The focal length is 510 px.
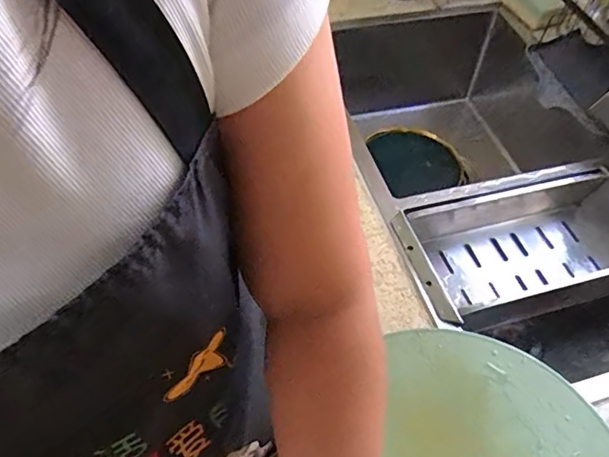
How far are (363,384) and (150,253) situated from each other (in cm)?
15.0

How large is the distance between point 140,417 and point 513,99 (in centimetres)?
90.6

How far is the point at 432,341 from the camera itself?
545mm

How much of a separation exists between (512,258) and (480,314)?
159mm

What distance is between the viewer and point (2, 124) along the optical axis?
160 millimetres

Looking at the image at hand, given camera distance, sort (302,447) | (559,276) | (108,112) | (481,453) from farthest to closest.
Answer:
1. (559,276)
2. (481,453)
3. (302,447)
4. (108,112)

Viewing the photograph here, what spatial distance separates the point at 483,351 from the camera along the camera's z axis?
21.15 inches

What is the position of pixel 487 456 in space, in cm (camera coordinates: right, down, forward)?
(18.0, 22.4, 46.6)

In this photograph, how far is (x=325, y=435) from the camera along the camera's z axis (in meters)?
0.29

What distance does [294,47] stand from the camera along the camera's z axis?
0.705 ft

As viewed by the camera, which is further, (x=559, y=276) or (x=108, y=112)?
(x=559, y=276)

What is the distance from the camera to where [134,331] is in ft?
0.66

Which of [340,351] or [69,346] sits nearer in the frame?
[69,346]

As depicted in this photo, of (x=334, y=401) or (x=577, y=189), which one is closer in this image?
(x=334, y=401)

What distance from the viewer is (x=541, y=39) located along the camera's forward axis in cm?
90.7

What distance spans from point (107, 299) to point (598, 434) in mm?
507

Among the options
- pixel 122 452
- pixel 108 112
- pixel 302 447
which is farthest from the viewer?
pixel 302 447

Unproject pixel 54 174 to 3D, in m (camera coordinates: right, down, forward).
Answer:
(-0.081, -0.016, 0.174)

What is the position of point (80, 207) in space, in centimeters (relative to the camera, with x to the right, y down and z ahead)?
(-7.7, -0.6, 18.1)

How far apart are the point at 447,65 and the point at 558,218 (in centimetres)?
47.7

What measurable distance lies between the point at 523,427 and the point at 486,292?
0.21m

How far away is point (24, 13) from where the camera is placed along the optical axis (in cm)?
15.7

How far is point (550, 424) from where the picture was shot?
0.49m
